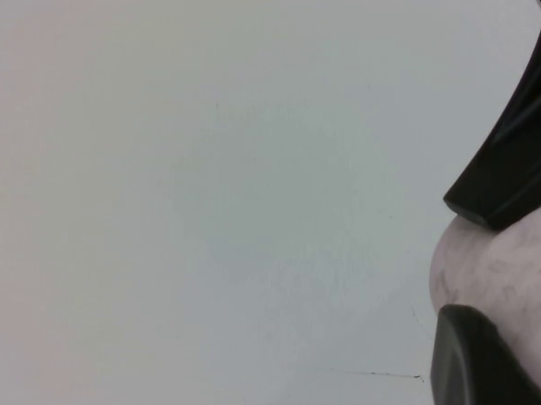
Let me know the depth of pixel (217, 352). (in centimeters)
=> About 41.7 centimetres.
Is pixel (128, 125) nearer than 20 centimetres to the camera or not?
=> No.
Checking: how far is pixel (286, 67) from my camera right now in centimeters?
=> About 46.4 centimetres.
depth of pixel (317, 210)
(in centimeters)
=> About 44.2 centimetres.
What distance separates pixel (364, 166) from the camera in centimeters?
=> About 45.2 centimetres.
